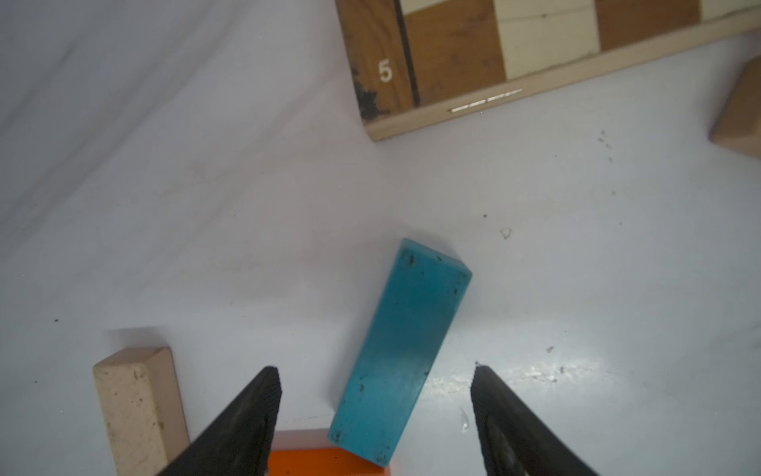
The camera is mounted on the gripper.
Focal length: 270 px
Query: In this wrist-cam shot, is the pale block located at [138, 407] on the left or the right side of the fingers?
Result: left
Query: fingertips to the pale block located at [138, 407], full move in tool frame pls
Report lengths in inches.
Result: left: 4.5, then down: 1.5, then forward: 0.6
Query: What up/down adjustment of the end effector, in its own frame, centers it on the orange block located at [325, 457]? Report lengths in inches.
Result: down: 2.5
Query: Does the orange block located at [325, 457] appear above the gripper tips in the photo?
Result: No
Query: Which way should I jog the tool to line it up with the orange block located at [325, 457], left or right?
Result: left
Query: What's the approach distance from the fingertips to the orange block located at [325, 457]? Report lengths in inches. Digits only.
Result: 0.3
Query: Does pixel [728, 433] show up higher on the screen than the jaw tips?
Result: No
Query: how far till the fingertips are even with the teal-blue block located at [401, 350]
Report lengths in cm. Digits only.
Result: 1.5
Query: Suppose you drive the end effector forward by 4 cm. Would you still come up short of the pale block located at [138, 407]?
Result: No
